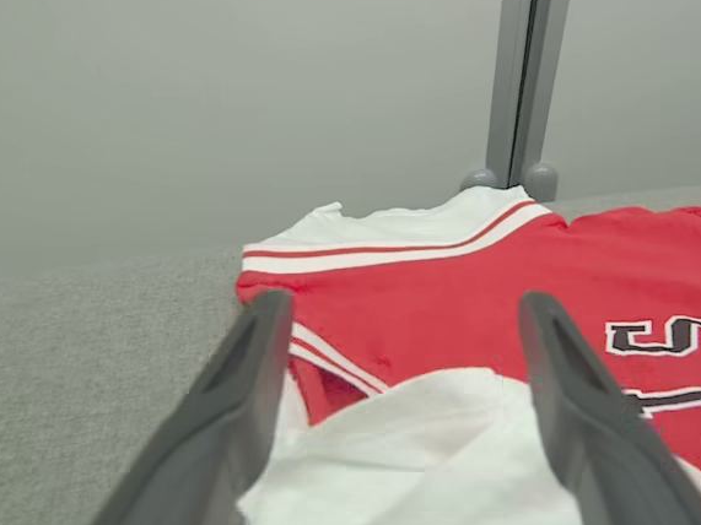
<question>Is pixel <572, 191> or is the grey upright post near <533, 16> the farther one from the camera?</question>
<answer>Pixel <572, 191> is more distant.</answer>
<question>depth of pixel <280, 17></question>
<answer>Roughly 20.4 in from the viewpoint.</answer>
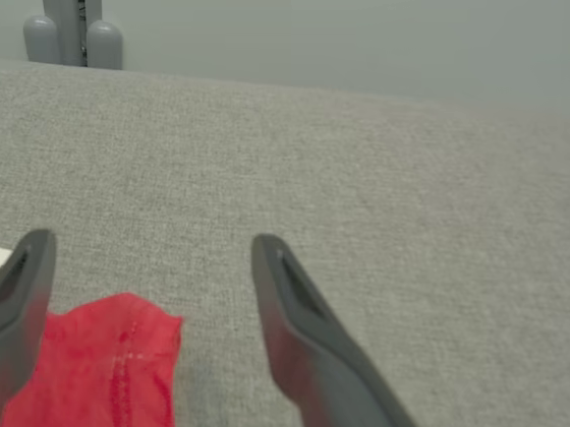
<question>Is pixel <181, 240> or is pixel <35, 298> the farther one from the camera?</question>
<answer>Pixel <181, 240> is more distant.</answer>
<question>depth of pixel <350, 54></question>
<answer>Roughly 21.9 in from the viewpoint.</answer>
